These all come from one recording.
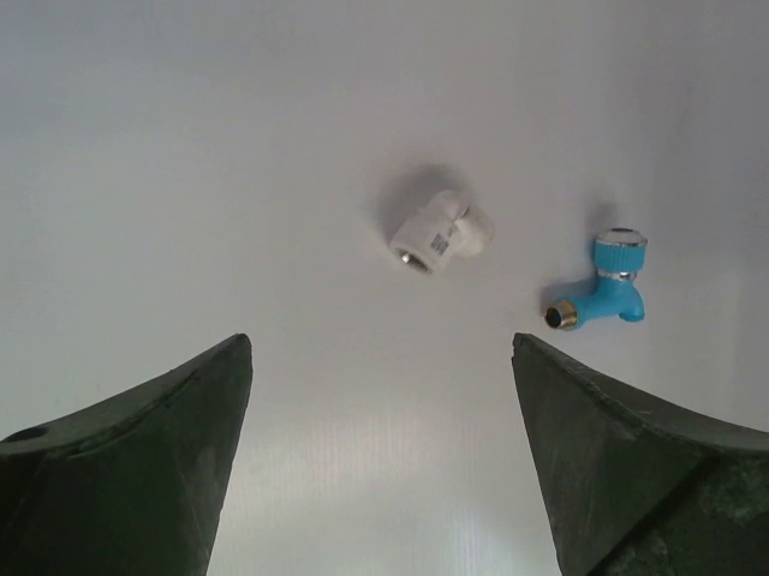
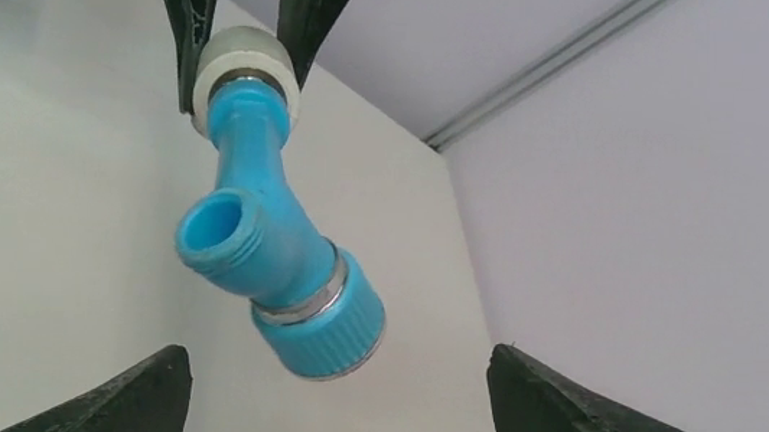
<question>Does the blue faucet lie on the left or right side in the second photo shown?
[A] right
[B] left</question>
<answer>[B]</answer>
